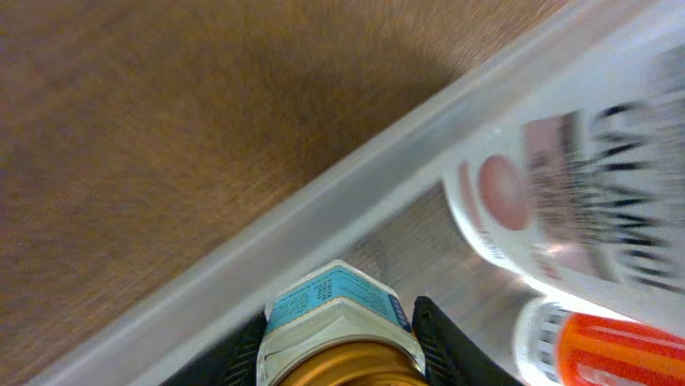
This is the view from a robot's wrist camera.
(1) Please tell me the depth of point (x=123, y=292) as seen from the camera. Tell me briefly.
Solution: About 12.4 cm from the camera.
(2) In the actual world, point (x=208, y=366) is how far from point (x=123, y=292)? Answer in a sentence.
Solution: I'd say 8.4 cm.
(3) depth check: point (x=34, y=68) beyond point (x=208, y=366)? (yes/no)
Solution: yes
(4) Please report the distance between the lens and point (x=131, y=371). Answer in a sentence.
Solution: The camera is 12.6 cm from point (x=131, y=371).
